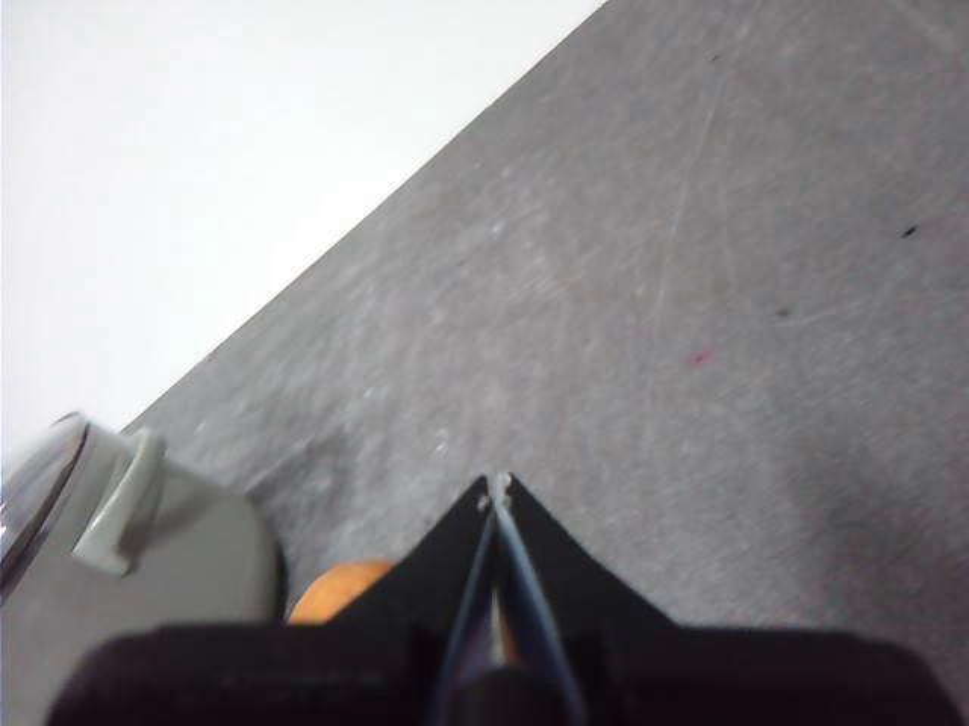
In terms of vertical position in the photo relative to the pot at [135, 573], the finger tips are further up.
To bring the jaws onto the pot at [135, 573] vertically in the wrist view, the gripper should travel 0.130 meters down.
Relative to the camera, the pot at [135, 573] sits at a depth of 0.311 meters.
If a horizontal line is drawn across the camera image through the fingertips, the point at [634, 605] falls below it.
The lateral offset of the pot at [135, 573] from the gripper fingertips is 0.163 meters to the left.
